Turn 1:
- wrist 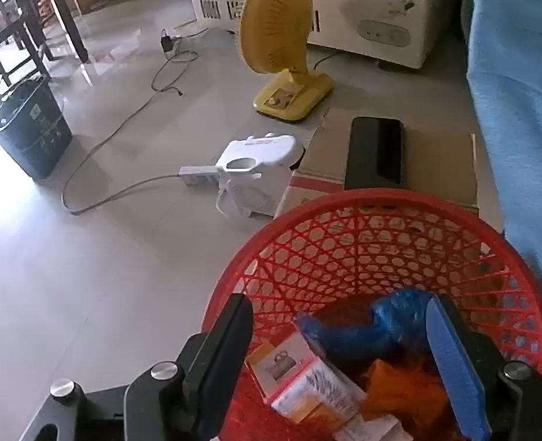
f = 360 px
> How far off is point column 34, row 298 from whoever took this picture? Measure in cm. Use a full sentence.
The estimated depth of point column 34, row 298 from the camera is 92.3 centimetres.
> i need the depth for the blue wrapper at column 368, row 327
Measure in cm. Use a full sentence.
The z-distance from the camera to the blue wrapper at column 368, row 327 is 27.0 centimetres.
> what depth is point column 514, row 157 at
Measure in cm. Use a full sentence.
Seen from the camera, point column 514, row 157 lies at a depth of 21.6 centimetres.
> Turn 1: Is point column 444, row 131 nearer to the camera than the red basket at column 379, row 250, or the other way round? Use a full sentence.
In the comparison between the red basket at column 379, row 250 and point column 444, row 131, the closer to the camera is the red basket at column 379, row 250.
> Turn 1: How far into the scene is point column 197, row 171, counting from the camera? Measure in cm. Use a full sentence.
The range from the camera to point column 197, row 171 is 99.6 centimetres.
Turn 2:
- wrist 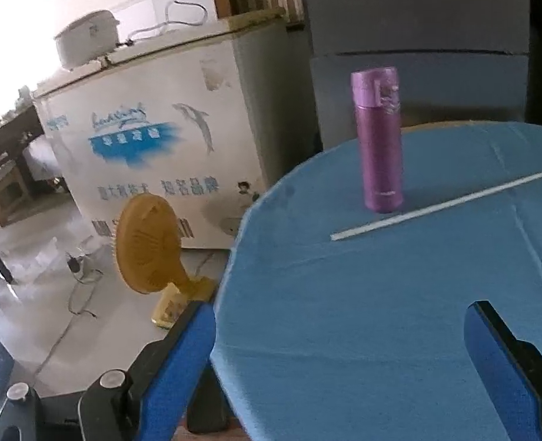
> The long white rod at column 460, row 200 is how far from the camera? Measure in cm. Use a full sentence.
The long white rod at column 460, row 200 appears at a camera distance of 50.5 centimetres.
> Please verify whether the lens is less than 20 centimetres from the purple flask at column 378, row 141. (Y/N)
N
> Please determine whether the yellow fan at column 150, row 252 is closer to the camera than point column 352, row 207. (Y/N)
N
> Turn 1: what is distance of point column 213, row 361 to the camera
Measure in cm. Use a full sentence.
The camera's distance to point column 213, row 361 comes out to 8.5 centimetres.
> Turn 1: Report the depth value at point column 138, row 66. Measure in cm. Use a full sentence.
The camera is separated from point column 138, row 66 by 149.6 centimetres.
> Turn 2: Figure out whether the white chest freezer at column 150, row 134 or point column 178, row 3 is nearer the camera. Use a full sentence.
Looking at point column 178, row 3 and the white chest freezer at column 150, row 134, the camera sits closer to the white chest freezer at column 150, row 134.
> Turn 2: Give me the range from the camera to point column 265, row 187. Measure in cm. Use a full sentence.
Point column 265, row 187 sits 119.5 centimetres from the camera.
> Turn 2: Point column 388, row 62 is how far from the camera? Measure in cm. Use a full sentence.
Looking through the camera, point column 388, row 62 is about 78.8 centimetres away.
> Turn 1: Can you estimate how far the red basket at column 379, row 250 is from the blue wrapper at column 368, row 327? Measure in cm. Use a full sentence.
The segment joining the blue wrapper at column 368, row 327 and the red basket at column 379, row 250 has a length of 6.3 centimetres.
